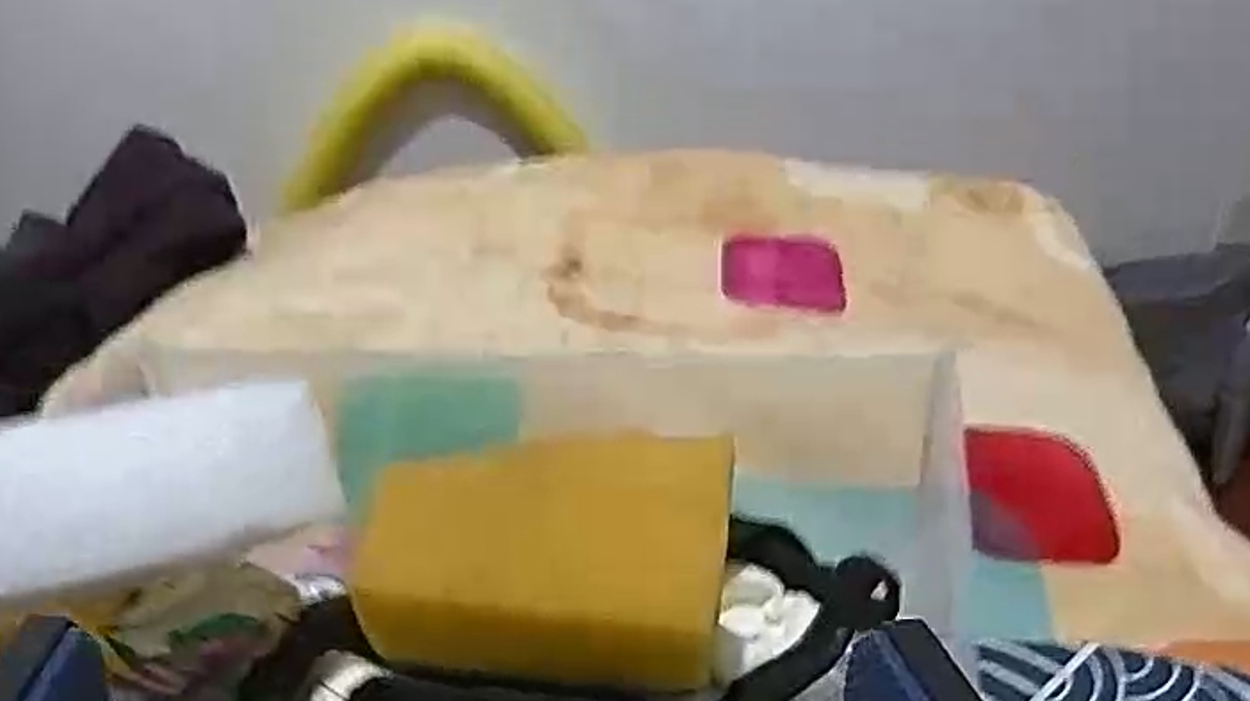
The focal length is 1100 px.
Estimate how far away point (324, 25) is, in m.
1.533
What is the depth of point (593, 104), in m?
1.534
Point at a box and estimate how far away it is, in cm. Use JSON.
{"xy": [852, 449], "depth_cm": 28.2}
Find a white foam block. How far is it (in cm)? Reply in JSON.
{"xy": [139, 490], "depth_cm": 18.6}
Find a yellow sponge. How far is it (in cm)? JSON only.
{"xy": [565, 561], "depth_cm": 18.9}
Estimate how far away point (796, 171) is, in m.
0.852
